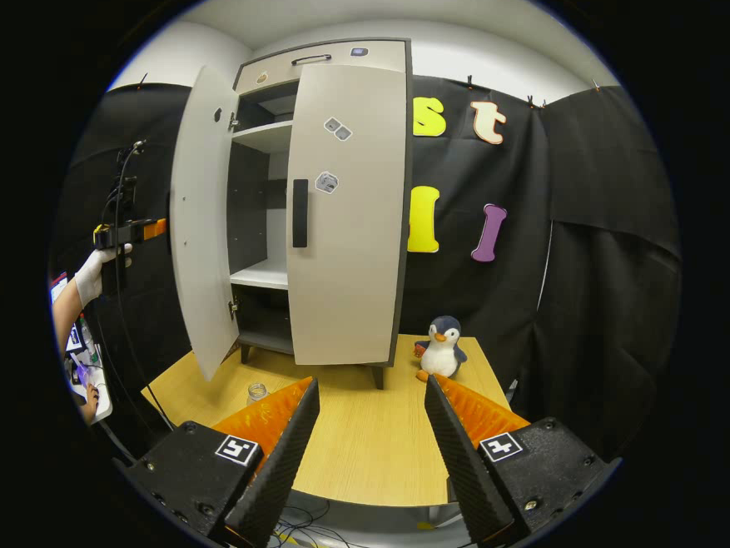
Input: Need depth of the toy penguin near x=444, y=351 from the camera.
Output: Approximately 0.69 metres
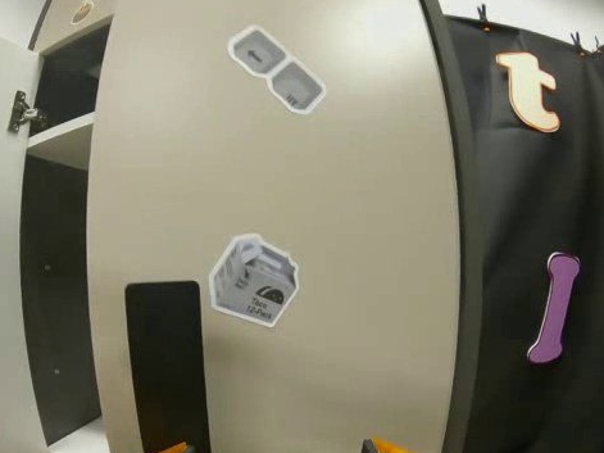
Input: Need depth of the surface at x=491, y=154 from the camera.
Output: Approximately 0.85 metres
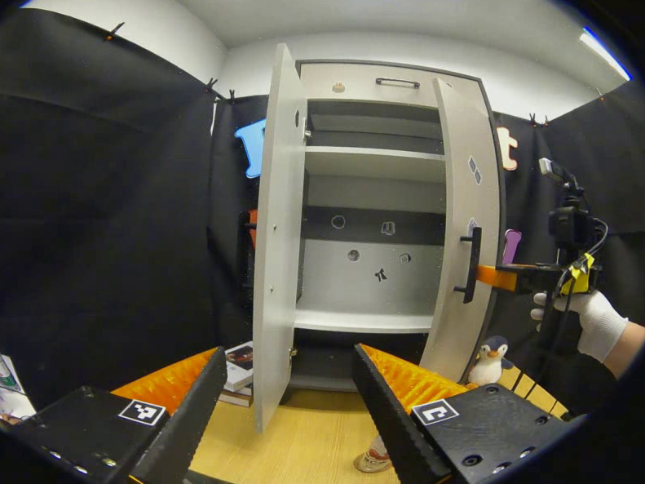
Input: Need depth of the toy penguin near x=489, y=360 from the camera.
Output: Approximately 0.63 metres
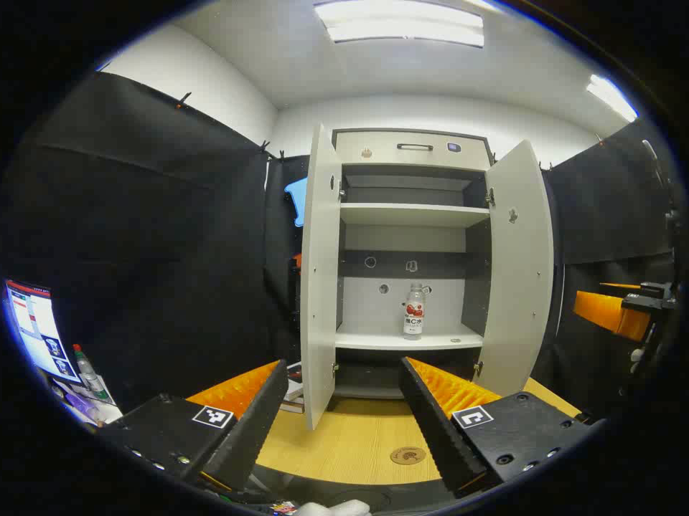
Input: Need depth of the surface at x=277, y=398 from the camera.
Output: Approximately 0.11 metres
